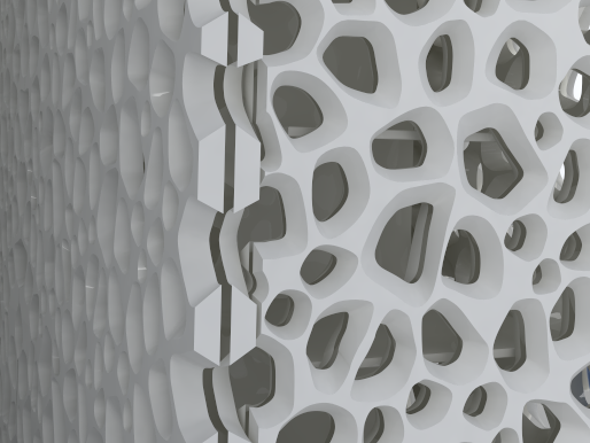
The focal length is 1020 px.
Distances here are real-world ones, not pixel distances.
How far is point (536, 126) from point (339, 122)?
1.66 feet

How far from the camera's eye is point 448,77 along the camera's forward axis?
7.10ft

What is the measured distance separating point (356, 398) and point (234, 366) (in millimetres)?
946

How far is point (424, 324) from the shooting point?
2594mm

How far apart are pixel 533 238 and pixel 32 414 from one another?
6.44 feet

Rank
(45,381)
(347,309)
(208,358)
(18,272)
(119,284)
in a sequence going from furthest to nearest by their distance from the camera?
1. (18,272)
2. (45,381)
3. (119,284)
4. (347,309)
5. (208,358)

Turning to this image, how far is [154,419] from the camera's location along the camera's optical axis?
2.10 meters

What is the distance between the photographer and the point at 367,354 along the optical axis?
2.22 m

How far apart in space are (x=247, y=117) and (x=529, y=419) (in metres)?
1.54

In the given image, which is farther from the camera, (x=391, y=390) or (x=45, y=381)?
(x=45, y=381)

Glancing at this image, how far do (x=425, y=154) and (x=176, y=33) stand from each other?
582 millimetres

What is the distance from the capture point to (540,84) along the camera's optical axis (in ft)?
7.05

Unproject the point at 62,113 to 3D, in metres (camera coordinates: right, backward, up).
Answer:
(-0.69, -3.00, 0.32)

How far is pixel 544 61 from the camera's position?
214 centimetres

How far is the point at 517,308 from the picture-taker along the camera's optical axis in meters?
2.19

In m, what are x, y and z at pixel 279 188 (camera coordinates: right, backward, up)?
(-0.03, -1.95, 0.06)

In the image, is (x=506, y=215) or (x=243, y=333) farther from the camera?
(x=506, y=215)

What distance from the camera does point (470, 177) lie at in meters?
3.12

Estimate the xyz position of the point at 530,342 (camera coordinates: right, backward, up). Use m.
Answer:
(0.50, -2.20, -0.26)

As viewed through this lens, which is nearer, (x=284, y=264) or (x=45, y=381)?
(x=284, y=264)

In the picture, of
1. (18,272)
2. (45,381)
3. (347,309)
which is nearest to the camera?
(347,309)

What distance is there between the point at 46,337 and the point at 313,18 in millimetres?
1753

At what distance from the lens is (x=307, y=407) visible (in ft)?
6.48
